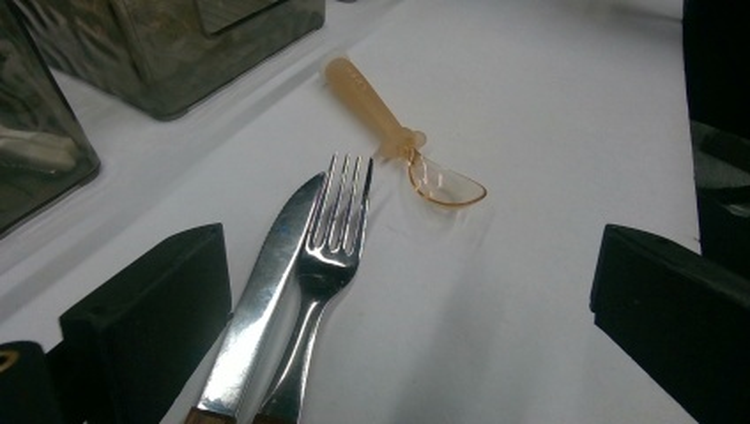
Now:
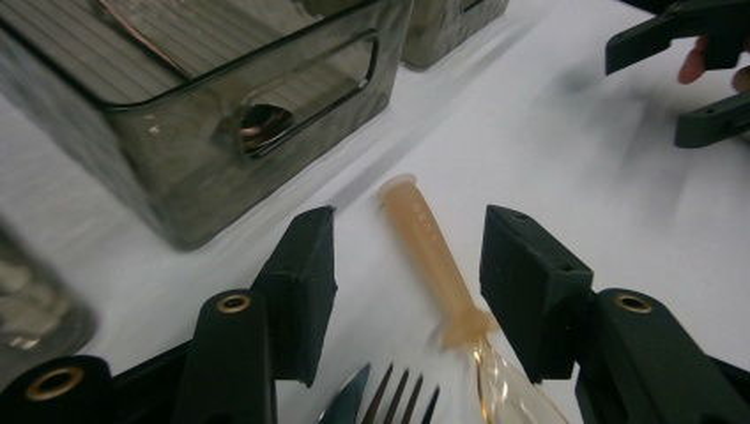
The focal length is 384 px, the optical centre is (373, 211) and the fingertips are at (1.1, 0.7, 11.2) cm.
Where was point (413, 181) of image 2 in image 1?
[345, 57]
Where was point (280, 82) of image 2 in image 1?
out of view
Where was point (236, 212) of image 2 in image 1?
[205, 90]
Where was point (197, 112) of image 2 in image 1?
out of view
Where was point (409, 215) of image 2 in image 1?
[344, 77]
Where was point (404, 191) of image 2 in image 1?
[338, 63]
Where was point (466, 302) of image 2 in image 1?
[394, 125]
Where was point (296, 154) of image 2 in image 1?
[249, 45]
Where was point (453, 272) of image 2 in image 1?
[384, 109]
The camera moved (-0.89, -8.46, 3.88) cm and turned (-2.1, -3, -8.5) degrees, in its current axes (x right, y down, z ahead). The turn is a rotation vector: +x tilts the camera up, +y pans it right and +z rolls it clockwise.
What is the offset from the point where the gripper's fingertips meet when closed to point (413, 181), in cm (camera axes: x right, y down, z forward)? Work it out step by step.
Same point in image 1: (345, 57)
Lens distortion: small
With the camera's turn undone = (345, 57) rotated by (2.1, 3, 8.5) degrees = (389, 40)
Disparity in y = 40 - 181 = -141 px
Pixels from centre = 40 - 211 = -171 px
Depth = (focal length * move down - pixels from centre * move ahead) / disparity = (384 * (-8.46) - (-171) * 3.88) / (-141) = (-3248.64 - (-663.48)) / (-141) = -2585.16 / (-141) = 18.3 cm
Right of the camera = (x - centre x) * depth / focal length = (413 - 373) * 18.3 / 384 = 1.9 cm
Down from the camera = (y - centre y) * depth / focal length = (181 - 211) * 18.3 / 384 = -1.4 cm
Offset = (right, down, depth) - fingertips = (1.9, -1.4, 18.3) - (1.1, 0.7, 11.2) = (0.8, -2.1, 7.1) cm
Would the fingertips close on that exact spot? no
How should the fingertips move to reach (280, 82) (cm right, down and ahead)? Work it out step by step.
Same point in image 1: out of view, so can't triangulate
Depth by eye ~ 14.0 cm
Right of the camera = (x - centre x) * depth / focal length = (280 - 373) * 14.0 / 384 = -3.4 cm
Down from the camera = (y - centre y) * depth / focal length = (82 - 211) * 14.0 / 384 = -4.7 cm
Offset = (right, down, depth) - fingertips = (-3.4, -4.7, 14.0) - (1.1, 0.7, 11.2) = (-4.5, -5.4, 2.8) cm
Would the fingertips close on that exact spot? no
